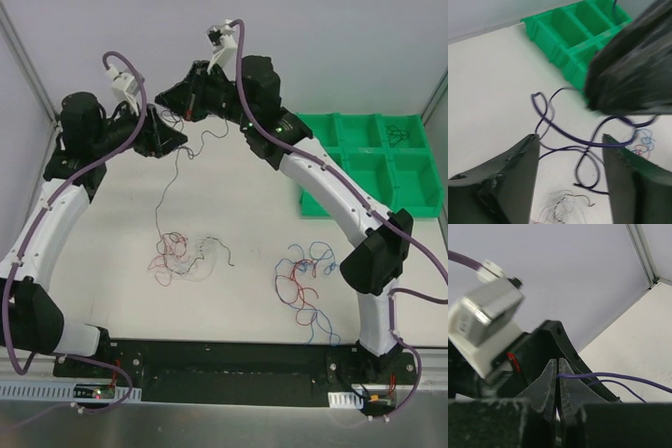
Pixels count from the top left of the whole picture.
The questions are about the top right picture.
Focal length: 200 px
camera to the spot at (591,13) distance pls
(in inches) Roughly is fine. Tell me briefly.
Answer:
27 in, roughly.
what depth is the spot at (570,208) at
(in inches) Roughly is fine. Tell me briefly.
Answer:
Somewhere near 17 in.
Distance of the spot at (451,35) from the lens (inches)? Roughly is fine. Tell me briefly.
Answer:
21 in or so.
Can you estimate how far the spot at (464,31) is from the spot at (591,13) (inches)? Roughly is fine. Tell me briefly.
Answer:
Best guess: 16 in.
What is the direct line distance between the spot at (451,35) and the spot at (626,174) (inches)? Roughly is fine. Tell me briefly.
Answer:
Around 23 in.
